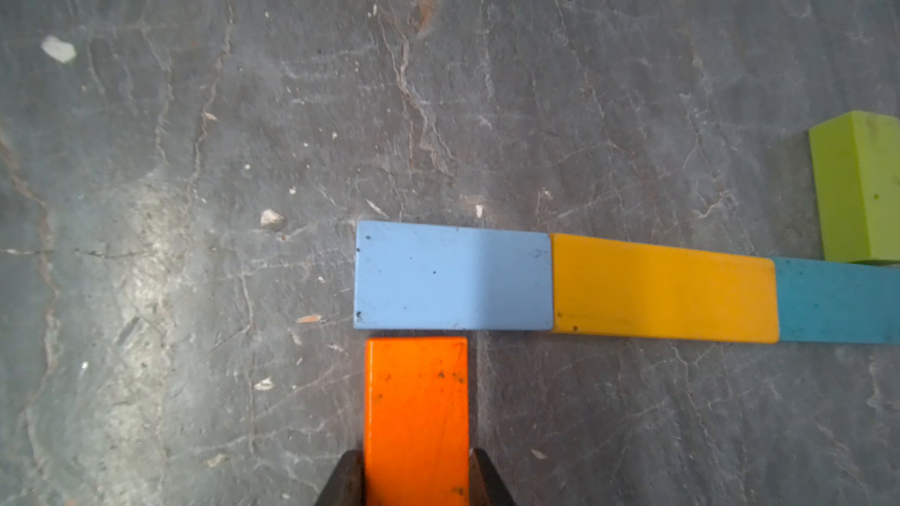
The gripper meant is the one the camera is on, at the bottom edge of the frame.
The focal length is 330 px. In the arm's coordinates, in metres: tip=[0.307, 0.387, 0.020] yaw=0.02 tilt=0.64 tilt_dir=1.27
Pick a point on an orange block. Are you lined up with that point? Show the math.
Orange block: at (415, 370)
Going straight down, the gripper lands at: (418, 478)
Offset right in the image ~ -0.002 m
Offset up in the image ~ 0.029 m
Image right, in the arm's axes = (cos(yaw), sin(yaw)) = (cos(0.02), sin(0.02)) = (1.000, 0.020)
Image up, in the arm's axes = (-sin(yaw), cos(yaw)) = (-0.020, 1.000)
Move = offset right * image right + offset up * image up = -0.002 * (1.000, 0.020) + 0.029 * (-0.020, 1.000) = (-0.003, 0.029) m
Goal = tip + move = (0.307, 0.387) + (-0.003, 0.029) = (0.304, 0.416) m
Distance to move = sqrt((-0.003)**2 + 0.029**2) = 0.029 m
Lined up (within 0.02 m)? 0.029 >= 0.02, so no
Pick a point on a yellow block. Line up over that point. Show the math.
Yellow block: at (627, 290)
Going straight down, the gripper lands at: (418, 478)
Offset right in the image ~ 0.067 m
Offset up in the image ~ 0.053 m
Image right, in the arm's axes = (cos(yaw), sin(yaw)) = (cos(0.02), sin(0.02)) = (1.000, 0.020)
Image up, in the arm's axes = (-sin(yaw), cos(yaw)) = (-0.020, 1.000)
Move = offset right * image right + offset up * image up = 0.067 * (1.000, 0.020) + 0.053 * (-0.020, 1.000) = (0.066, 0.054) m
Goal = tip + move = (0.307, 0.387) + (0.066, 0.054) = (0.373, 0.441) m
Distance to move = sqrt(0.066**2 + 0.054**2) = 0.085 m
Already lined up (within 0.02 m)? 0.085 >= 0.02, so no
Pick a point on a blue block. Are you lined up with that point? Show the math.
Blue block: at (439, 277)
Going straight down, the gripper lands at: (418, 478)
Offset right in the image ~ 0.004 m
Offset up in the image ~ 0.054 m
Image right, in the arm's axes = (cos(yaw), sin(yaw)) = (cos(0.02), sin(0.02)) = (1.000, 0.020)
Image up, in the arm's axes = (-sin(yaw), cos(yaw)) = (-0.020, 1.000)
Move = offset right * image right + offset up * image up = 0.004 * (1.000, 0.020) + 0.054 * (-0.020, 1.000) = (0.003, 0.054) m
Goal = tip + move = (0.307, 0.387) + (0.003, 0.054) = (0.310, 0.441) m
Distance to move = sqrt(0.003**2 + 0.054**2) = 0.054 m
Lined up (within 0.02 m)? 0.054 >= 0.02, so no
